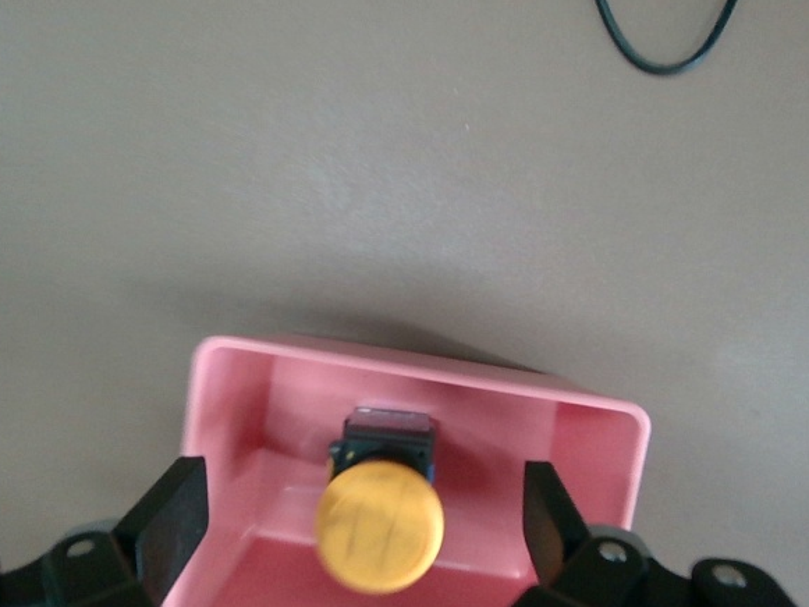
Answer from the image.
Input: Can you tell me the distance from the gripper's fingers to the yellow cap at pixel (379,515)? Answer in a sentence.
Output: Right now, the yellow cap at pixel (379,515) is 0.012 m from the gripper tips.
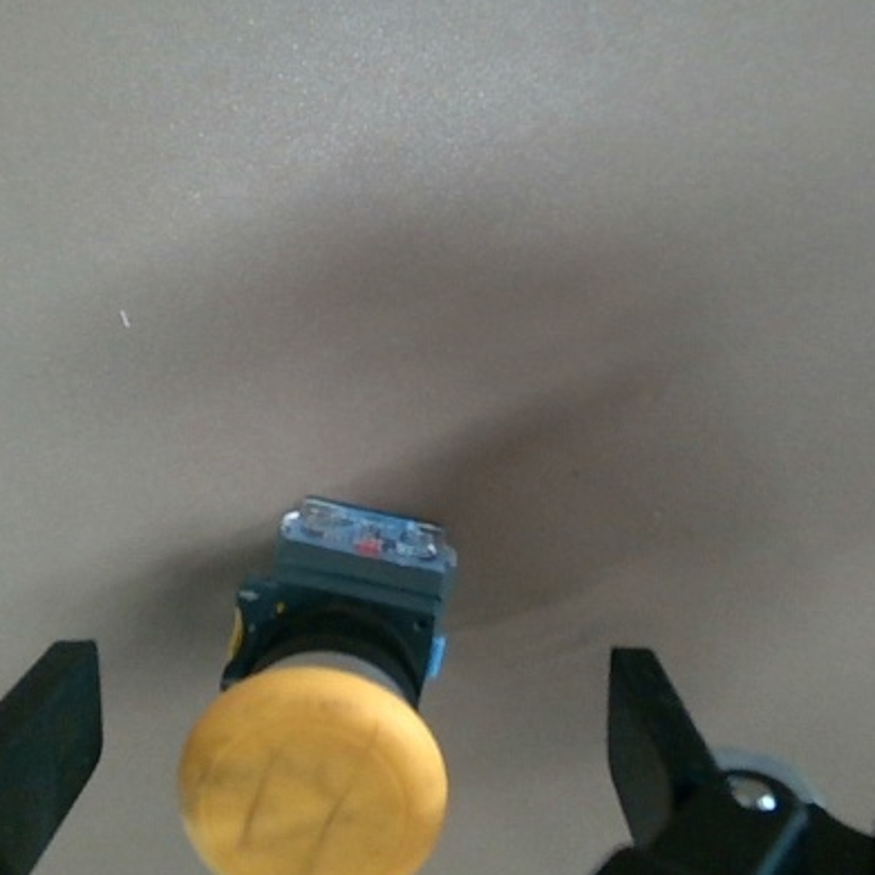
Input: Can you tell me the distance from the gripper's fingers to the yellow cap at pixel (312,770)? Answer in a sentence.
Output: Right now, the yellow cap at pixel (312,770) is 0.044 m from the gripper tips.
